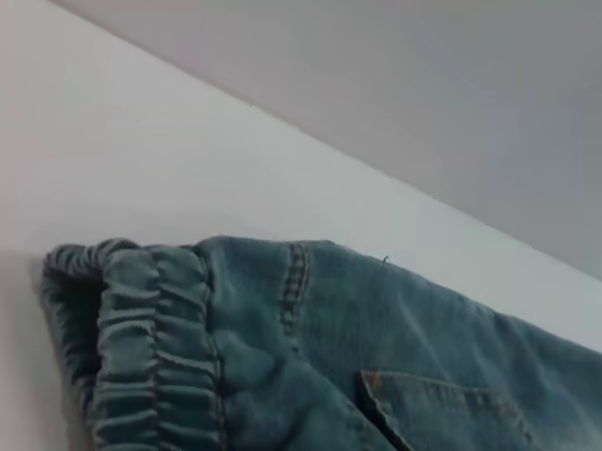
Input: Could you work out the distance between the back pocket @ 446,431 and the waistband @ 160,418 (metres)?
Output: Around 0.167 m, point to point.
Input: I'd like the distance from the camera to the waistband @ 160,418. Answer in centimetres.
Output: 25.4 cm.
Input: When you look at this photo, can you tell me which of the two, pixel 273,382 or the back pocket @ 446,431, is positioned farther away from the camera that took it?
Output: It's the back pocket @ 446,431.
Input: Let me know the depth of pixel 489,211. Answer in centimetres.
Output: Roughly 57.3 cm.
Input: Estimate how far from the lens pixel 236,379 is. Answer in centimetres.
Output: It's roughly 27.6 cm from the lens.
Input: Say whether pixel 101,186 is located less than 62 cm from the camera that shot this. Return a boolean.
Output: True
